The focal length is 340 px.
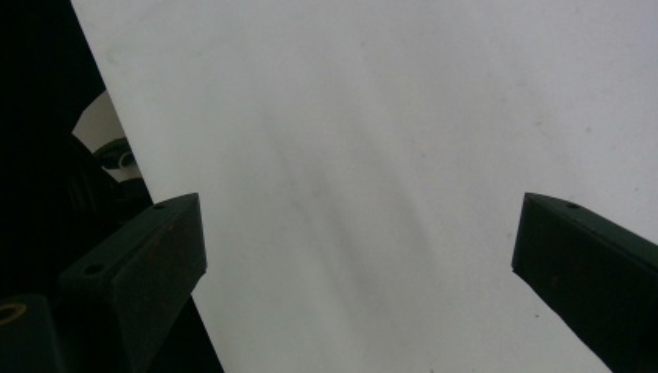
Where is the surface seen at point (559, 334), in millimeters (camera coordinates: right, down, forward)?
(115, 74, 166)

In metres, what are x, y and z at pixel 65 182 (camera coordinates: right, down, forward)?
(-0.312, -0.004, 0.398)

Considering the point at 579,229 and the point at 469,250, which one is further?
the point at 469,250

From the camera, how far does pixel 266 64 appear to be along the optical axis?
17.9 centimetres

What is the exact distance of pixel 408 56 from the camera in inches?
6.80

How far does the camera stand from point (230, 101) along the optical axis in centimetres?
18.1

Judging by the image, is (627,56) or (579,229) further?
(627,56)

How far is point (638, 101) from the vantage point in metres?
0.163

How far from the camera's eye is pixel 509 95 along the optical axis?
0.168m

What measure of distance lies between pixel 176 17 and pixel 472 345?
9.20 inches

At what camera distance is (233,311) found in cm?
18.1

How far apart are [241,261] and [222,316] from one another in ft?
0.103

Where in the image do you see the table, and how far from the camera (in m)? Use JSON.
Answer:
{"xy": [388, 117], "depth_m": 0.174}

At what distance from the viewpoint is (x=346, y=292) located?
0.175 m

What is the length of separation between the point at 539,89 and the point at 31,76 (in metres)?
0.428

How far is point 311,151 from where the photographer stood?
0.581ft

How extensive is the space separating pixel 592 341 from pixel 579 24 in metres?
0.161

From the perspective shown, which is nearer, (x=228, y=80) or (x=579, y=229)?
(x=579, y=229)
